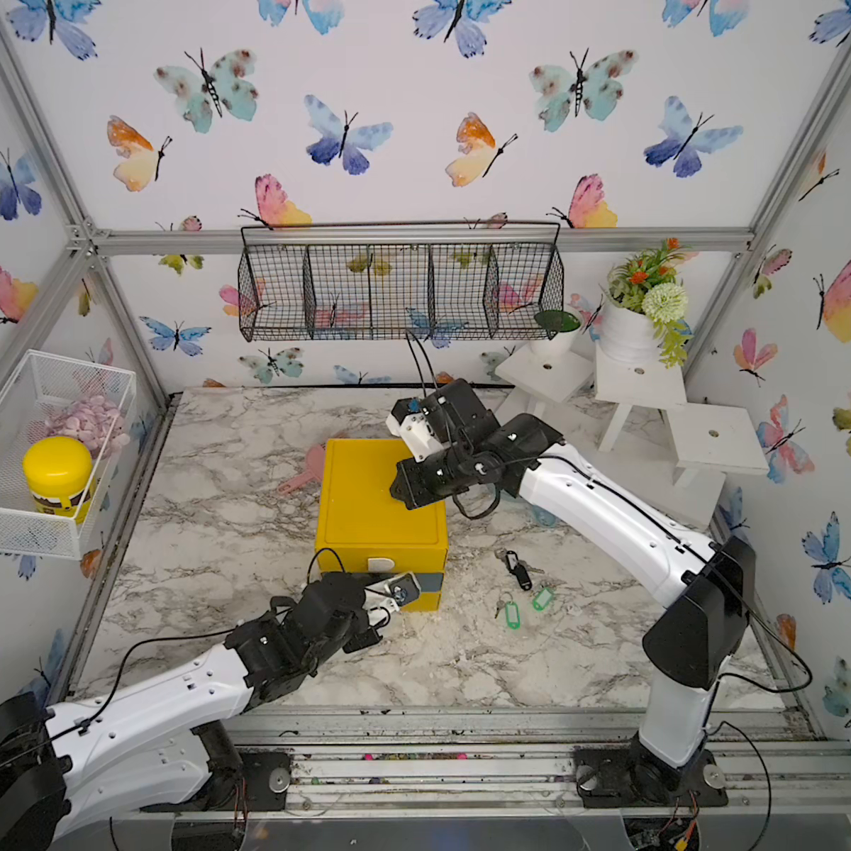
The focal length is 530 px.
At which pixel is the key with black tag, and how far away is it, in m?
(522, 571), 0.960 m
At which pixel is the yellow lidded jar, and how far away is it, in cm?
(59, 471), 64.2 cm
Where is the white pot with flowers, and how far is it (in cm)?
(644, 318), 86.6 cm
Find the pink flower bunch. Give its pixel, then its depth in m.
(96, 421), 0.704 m
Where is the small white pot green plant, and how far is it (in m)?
(556, 327), 1.036 m
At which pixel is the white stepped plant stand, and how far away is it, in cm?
(622, 386), 94.0 cm
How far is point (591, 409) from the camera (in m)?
1.214
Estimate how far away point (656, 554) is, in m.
0.485
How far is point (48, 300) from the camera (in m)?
0.829
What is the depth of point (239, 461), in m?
1.124
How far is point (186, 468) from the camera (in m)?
1.113
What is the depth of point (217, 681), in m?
0.534
